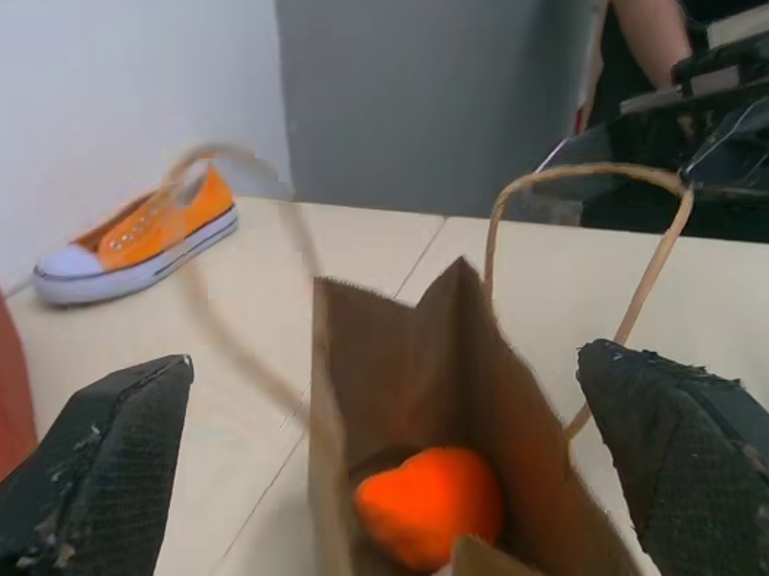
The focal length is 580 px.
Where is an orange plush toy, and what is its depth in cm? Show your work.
Position in the image: (441, 497)
Opposite edges: (373, 538), (494, 478)
Apparent span = sqrt((494 - 373)^2 + (538 - 478)^2) = 135 px
Actual span ≈ 6.4 cm
Depth = focal length * actual span / apparent span = 580 * 6.4 / 135 = 27.5 cm
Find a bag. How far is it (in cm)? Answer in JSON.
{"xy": [409, 380], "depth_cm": 29.4}
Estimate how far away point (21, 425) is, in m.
0.361
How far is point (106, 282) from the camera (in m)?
0.568
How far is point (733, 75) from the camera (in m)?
0.210
